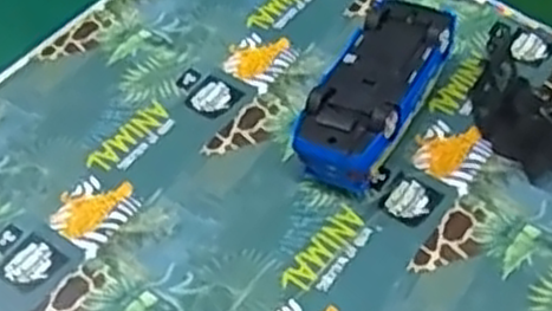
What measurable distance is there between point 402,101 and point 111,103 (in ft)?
0.604

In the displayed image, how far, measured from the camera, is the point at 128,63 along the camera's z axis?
1.849ft

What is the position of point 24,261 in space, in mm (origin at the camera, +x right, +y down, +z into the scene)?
(-132, 56, 468)

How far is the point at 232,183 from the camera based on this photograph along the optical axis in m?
0.491

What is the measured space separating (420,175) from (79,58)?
0.237 metres

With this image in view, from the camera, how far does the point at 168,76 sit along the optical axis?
55.3 cm

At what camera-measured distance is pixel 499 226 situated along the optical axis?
0.457 meters

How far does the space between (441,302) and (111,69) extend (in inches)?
10.32

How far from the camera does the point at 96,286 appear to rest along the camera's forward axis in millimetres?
453

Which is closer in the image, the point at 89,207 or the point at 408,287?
the point at 408,287

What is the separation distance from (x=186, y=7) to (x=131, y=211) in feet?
0.556

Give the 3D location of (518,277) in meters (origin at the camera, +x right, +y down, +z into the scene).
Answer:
(0.124, 0.062, 0.436)

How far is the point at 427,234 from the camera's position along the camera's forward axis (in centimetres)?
45.8

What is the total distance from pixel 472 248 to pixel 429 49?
0.118 metres

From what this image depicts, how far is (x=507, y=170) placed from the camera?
481 mm

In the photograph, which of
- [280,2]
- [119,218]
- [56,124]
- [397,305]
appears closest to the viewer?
[397,305]

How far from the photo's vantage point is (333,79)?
19.22 inches

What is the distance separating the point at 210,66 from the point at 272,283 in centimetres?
16.8

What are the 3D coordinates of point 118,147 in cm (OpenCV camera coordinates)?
(-9.2, -0.5, 51.6)

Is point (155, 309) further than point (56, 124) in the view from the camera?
No

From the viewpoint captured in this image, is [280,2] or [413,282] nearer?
[413,282]

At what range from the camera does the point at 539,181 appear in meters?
0.476

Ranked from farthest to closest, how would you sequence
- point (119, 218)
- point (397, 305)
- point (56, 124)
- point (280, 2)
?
point (280, 2) → point (56, 124) → point (119, 218) → point (397, 305)
